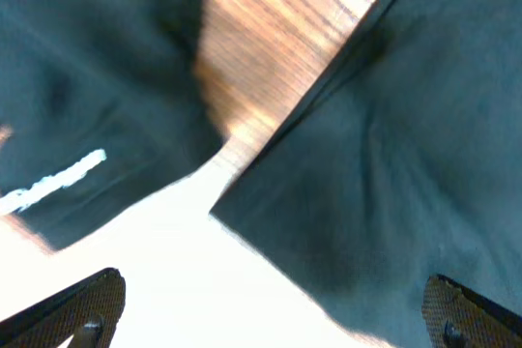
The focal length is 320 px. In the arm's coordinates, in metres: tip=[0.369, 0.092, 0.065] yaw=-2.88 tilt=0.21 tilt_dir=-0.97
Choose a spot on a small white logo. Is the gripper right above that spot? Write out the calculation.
Small white logo: at (21, 197)
Going straight down, the gripper lands at: (284, 200)
Gap right in the picture ≈ -0.136 m
Gap up in the picture ≈ 0.001 m
Picture right, in the arm's axes = (cos(yaw), sin(yaw)) = (cos(-2.88), sin(-2.88)) = (-0.966, -0.259)
Picture up, in the arm's axes = (-sin(yaw), cos(yaw)) = (0.259, -0.966)
Move = gap right × picture right + gap up × picture up = -0.136 × (-0.966, -0.259) + 0.001 × (0.259, -0.966) = (0.132, 0.034) m
Target = tip + move = (0.369, 0.092) + (0.132, 0.034) = (0.501, 0.126) m
Distance to move = √(0.132² + 0.034²) = 0.136 m
Lined up (within 0.02 m)? 0.136 ≥ 0.02, so no
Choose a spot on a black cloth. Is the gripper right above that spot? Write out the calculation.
Black cloth: at (413, 180)
Going straight down, the gripper lands at: (284, 200)
Gap right in the picture ≈ 0.067 m
Gap up in the picture ≈ 0.013 m
Picture right, in the arm's axes = (cos(yaw), sin(yaw)) = (cos(-2.88), sin(-2.88)) = (-0.966, -0.259)
Picture up, in the arm's axes = (-sin(yaw), cos(yaw)) = (0.259, -0.966)
Move = gap right × picture right + gap up × picture up = 0.067 × (-0.966, -0.259) + 0.013 × (0.259, -0.966) = (-0.061, -0.030) m
Target = tip + move = (0.369, 0.092) + (-0.061, -0.030) = (0.308, 0.062) m
Distance to move = √((-0.061)² + (-0.030)²) = 0.068 m
Lined up (within 0.02 m)? 0.068 ≥ 0.02, so no
